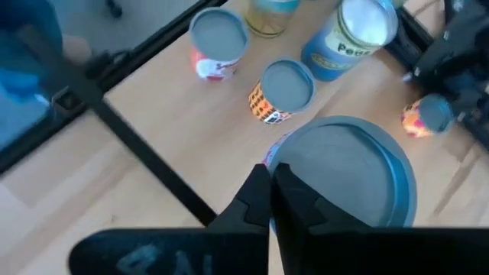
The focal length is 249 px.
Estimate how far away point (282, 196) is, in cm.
8.1
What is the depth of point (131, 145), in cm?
15.7
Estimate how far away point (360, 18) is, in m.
0.26
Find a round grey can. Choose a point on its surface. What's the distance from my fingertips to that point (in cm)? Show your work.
Where the fingertips would meet: at (268, 178), depth ≈ 10.9 cm
Round grey can: at (344, 172), depth ≈ 11.5 cm
Ahead = object depth - fingertip depth = 11.5 - 10.9 = 0.6 cm
Right of the fingertips ≈ 3.6 cm
Down from the fingertips ≈ -0.1 cm
Distance = √(ahead² + right² + down²) = √(0.6² + 3.6² + (-0.1)²) = 3.7 cm
